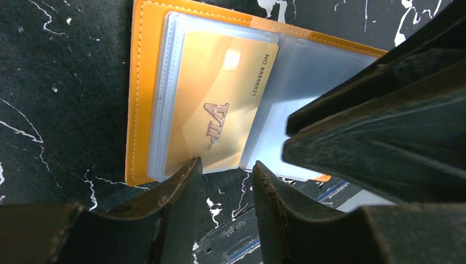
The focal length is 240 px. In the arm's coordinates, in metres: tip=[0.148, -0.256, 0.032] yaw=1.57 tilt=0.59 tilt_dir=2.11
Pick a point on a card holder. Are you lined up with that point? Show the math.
Card holder: pixel (319, 60)
Spot straight below the gripper: (219, 156)
Error right in the picture ≈ 0.063 m
Error up in the picture ≈ 0.057 m
Picture right, in the arm's axes = (cos(yaw), sin(yaw)) = (cos(1.57), sin(1.57)) = (0.001, 1.000)
Picture up, in the arm's axes = (-sin(yaw), cos(yaw)) = (-1.000, 0.001)
Move = error right × picture right + error up × picture up = 0.063 × (0.001, 1.000) + 0.057 × (-1.000, 0.001) = (-0.057, 0.063) m
Goal = tip + move = (0.148, -0.256) + (-0.057, 0.063) = (0.091, -0.193) m
Distance to move = √((-0.057)² + 0.063²) = 0.085 m
Lined up (within 0.02 m)? 0.085 ≥ 0.02, so no
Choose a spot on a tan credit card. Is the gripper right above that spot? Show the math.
Tan credit card: pixel (227, 62)
Spot straight below the gripper: (219, 156)
Error right in the picture ≈ 0.004 m
Error up in the picture ≈ 0.061 m
Picture right, in the arm's axes = (cos(yaw), sin(yaw)) = (cos(1.57), sin(1.57)) = (0.001, 1.000)
Picture up, in the arm's axes = (-sin(yaw), cos(yaw)) = (-1.000, 0.001)
Move = error right × picture right + error up × picture up = 0.004 × (0.001, 1.000) + 0.061 × (-1.000, 0.001) = (-0.061, 0.004) m
Goal = tip + move = (0.148, -0.256) + (-0.061, 0.004) = (0.087, -0.252) m
Distance to move = √((-0.061)² + 0.004²) = 0.061 m
Lined up (within 0.02 m)? 0.061 ≥ 0.02, so no
